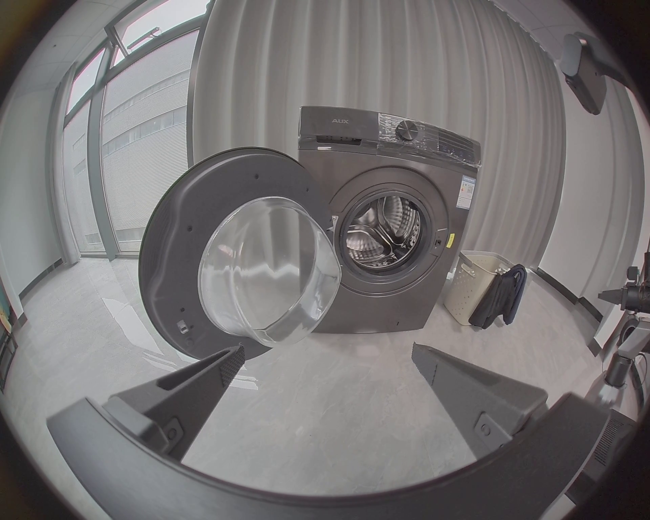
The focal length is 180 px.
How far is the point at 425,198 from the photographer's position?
1.663 feet

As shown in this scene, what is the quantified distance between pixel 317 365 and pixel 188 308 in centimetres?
56.5

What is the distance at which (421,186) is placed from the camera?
1.600 ft

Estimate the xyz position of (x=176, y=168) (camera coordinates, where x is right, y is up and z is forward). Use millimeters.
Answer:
(-1092, 673, 963)

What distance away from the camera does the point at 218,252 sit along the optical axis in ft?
0.780

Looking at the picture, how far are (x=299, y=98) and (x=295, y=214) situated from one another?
2.874 feet

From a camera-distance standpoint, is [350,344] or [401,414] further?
[350,344]

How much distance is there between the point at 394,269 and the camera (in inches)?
26.01

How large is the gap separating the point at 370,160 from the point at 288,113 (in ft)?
2.320

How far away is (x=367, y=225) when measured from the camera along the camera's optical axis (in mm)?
832

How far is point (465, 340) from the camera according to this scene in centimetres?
71.5

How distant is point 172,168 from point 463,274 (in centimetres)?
203.3

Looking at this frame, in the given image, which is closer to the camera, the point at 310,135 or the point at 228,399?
the point at 310,135

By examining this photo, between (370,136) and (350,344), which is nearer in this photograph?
(370,136)

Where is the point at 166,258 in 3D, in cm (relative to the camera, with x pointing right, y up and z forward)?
(-21.4, 0.1, 18.9)

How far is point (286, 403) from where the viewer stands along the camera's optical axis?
1.615 ft

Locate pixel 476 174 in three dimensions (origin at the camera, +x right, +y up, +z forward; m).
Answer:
(0.524, 0.294, 0.454)

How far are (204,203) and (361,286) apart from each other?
0.564m

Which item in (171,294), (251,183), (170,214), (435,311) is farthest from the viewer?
(435,311)

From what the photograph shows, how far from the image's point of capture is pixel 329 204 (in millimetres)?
519

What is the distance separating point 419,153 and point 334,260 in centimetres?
40.4

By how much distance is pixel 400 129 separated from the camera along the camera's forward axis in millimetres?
397

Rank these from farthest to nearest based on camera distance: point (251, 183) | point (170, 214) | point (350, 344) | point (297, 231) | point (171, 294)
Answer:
point (350, 344)
point (297, 231)
point (251, 183)
point (171, 294)
point (170, 214)
